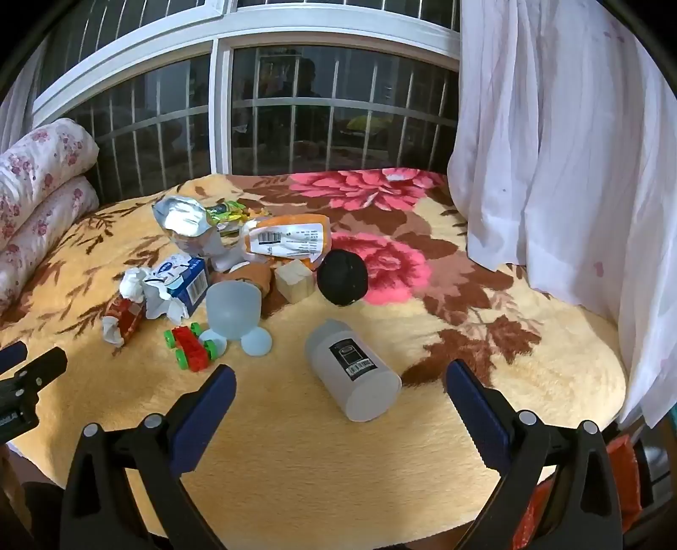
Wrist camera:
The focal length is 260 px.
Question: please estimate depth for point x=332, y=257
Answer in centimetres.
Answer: 29.9 cm

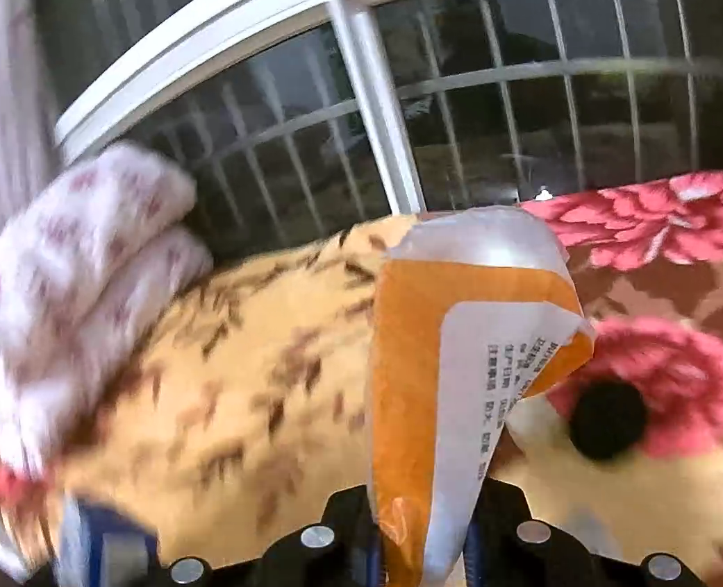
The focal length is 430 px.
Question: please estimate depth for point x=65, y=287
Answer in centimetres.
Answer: 55.3 cm

